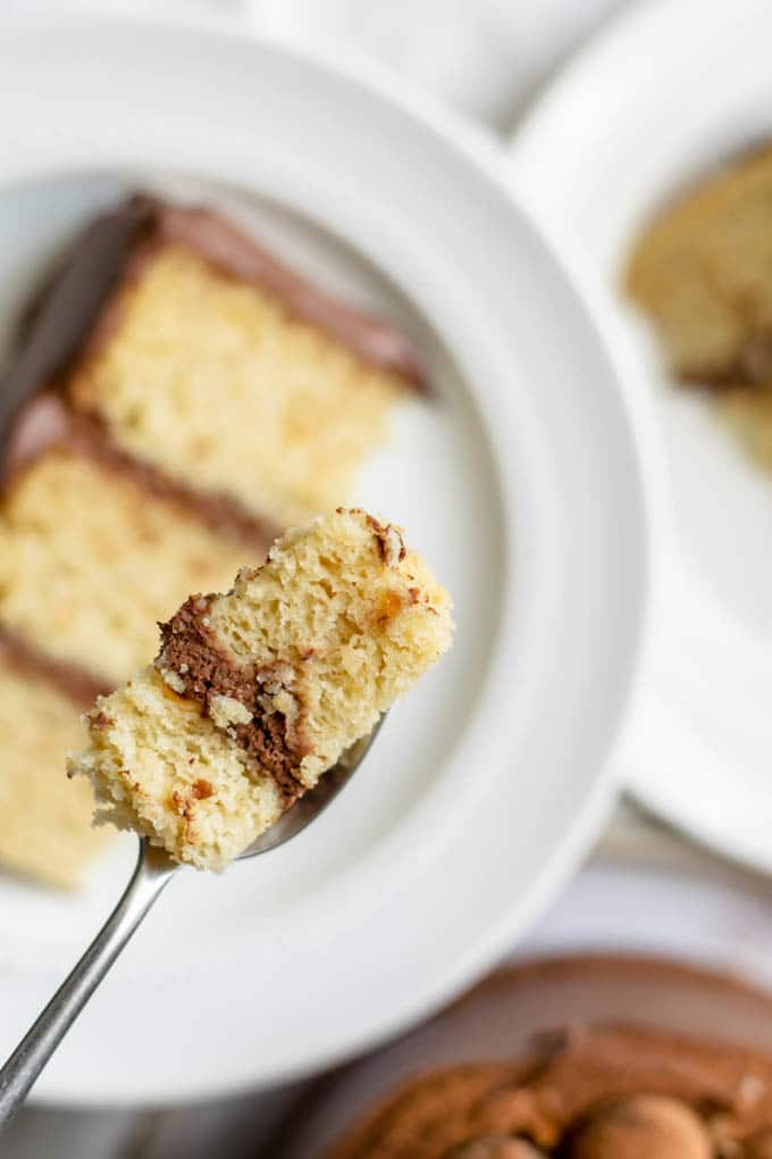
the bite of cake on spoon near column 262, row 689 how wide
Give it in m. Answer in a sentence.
A gripper closing on the bite of cake on spoon near column 262, row 689 needs an opening of about 0.028 m.
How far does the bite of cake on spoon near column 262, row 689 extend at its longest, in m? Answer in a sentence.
The object referred to as the bite of cake on spoon near column 262, row 689 is roughly 0.051 m long.
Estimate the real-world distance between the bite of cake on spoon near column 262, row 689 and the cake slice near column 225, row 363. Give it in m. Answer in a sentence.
The direct distance between the bite of cake on spoon near column 262, row 689 and the cake slice near column 225, row 363 works out to 0.104 m.
